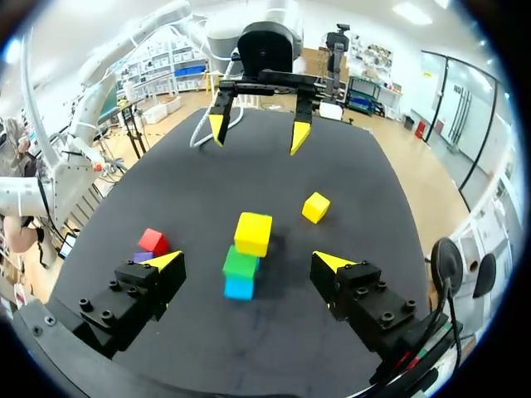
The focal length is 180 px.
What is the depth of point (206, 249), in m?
0.234
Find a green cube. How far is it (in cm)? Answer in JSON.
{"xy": [238, 264], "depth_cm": 16.2}
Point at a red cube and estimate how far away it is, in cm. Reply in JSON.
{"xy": [153, 242], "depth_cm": 20.4}
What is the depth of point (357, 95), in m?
2.923
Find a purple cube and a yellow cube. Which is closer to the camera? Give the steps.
Purple cube: pixel (138, 257), depth ≈ 18.6 cm
Yellow cube: pixel (253, 230), depth ≈ 15.7 cm
Comparison: 15.7 < 18.6
Closer to the camera: yellow cube
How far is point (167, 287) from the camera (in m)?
0.073
